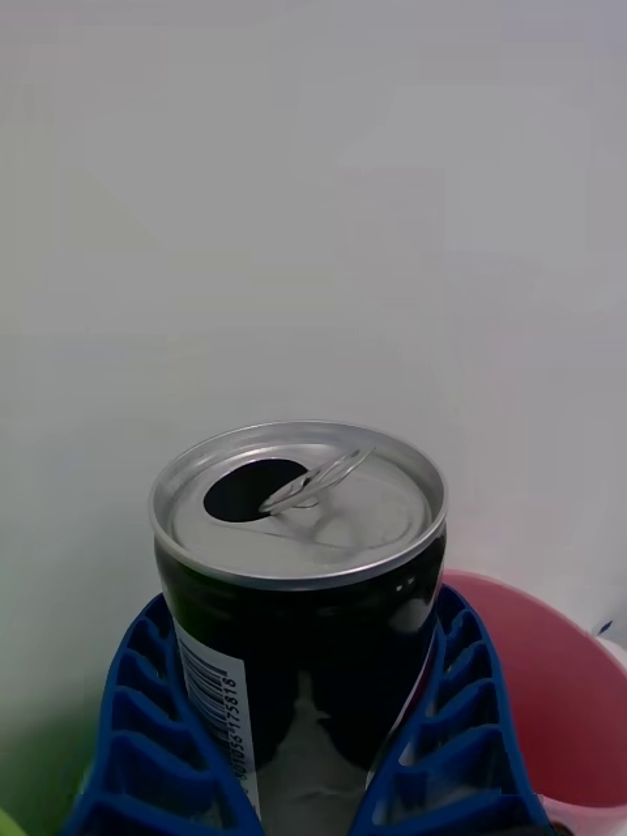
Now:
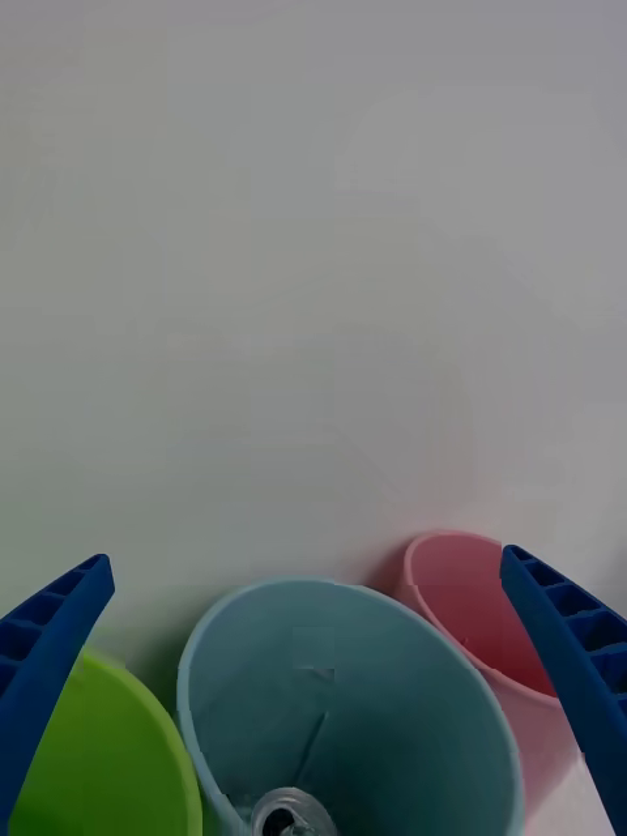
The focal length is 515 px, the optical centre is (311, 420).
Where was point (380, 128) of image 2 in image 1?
[295, 123]
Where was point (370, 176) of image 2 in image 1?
[288, 184]
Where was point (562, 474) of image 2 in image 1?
[573, 498]
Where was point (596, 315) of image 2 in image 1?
[599, 323]
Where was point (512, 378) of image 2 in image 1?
[503, 402]
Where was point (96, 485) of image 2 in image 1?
out of view
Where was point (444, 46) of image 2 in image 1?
[371, 15]
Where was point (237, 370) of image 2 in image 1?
[141, 429]
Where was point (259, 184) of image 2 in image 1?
[134, 204]
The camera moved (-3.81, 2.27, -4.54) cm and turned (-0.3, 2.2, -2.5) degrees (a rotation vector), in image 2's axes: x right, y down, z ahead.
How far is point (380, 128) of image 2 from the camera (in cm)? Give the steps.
In image 1: (295, 123)
Lens distortion: small
Corrected for the turn = (295, 123) rotated by (0.3, -2.2, 2.5) degrees = (288, 118)
Parallax in x = 288 - 380 = -92 px
Pixels from centre = 288 - 311 = -23 px
Depth = (focal length × move right - pixels from centre × move ahead) / parallax = (515 × (-3.81) - (-23) × (-4.54)) / (-92) = (-1962.15 - 104.42) / (-92) = -2066.57 / (-92) = 22.5 cm
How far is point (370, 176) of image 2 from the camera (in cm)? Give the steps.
In image 1: (288, 184)
Lens distortion: small
Corrected for the turn = (288, 184) rotated by (0.3, -2.2, 2.5) degrees = (279, 179)
Parallax in x = 279 - 370 = -91 px
Pixels from centre = 279 - 311 = -32 px
Depth = (focal length × move right - pixels from centre × move ahead) / parallax = (515 × (-3.81) - (-32) × (-4.54)) / (-91) = (-1962.15 - 145.28) / (-91) = -2107.43 / (-91) = 23.2 cm
